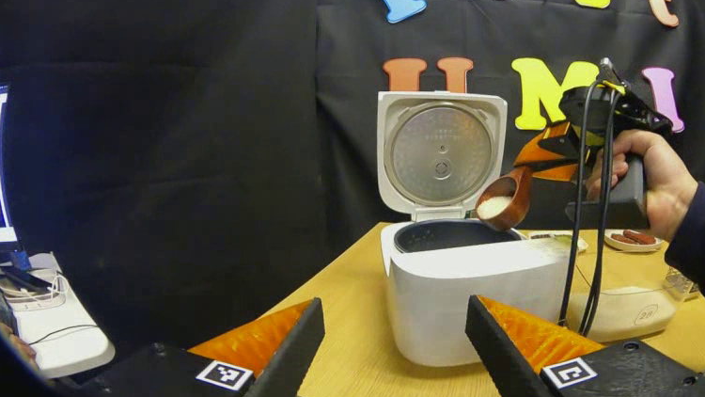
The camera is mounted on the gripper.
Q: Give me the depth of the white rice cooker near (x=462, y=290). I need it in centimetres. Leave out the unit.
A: 25.3
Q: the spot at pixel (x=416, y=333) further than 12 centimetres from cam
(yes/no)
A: Yes.
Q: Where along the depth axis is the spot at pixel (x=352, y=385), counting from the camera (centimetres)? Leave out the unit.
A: 29.0
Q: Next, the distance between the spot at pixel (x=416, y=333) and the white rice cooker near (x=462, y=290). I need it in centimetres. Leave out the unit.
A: 7.9
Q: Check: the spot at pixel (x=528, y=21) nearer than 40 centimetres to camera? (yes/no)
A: No.
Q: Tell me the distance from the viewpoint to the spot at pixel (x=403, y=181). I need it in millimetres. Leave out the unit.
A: 473
